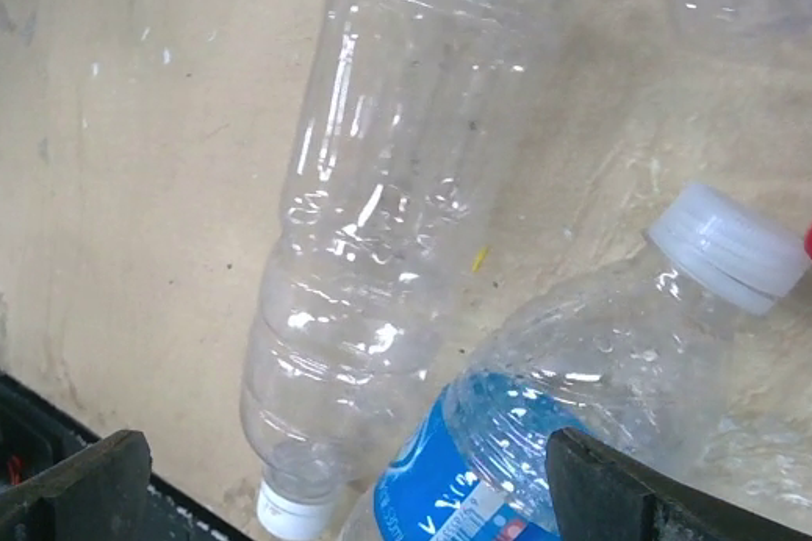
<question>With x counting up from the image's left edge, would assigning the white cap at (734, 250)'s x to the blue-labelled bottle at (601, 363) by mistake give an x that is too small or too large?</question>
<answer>Too large</answer>
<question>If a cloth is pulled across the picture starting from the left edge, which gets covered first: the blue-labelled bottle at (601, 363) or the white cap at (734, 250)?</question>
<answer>The blue-labelled bottle</answer>
